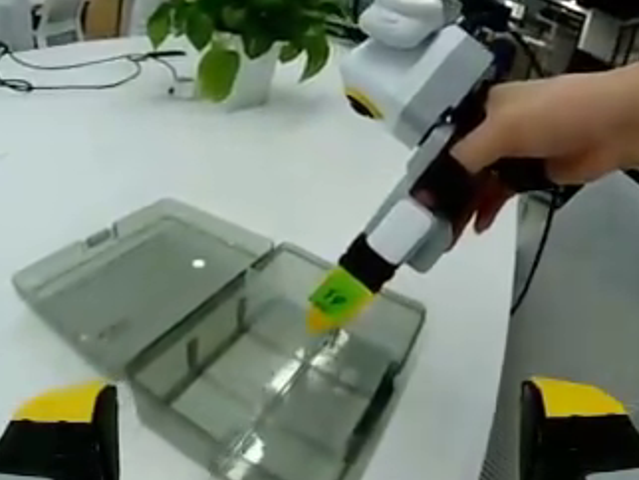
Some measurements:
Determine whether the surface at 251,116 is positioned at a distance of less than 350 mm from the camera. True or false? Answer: false
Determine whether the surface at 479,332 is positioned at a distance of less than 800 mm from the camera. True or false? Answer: true
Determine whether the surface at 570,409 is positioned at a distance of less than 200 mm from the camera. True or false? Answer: true
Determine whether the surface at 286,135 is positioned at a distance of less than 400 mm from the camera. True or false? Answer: false
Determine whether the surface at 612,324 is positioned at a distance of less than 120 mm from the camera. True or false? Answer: false
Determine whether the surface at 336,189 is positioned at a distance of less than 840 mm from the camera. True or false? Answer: true
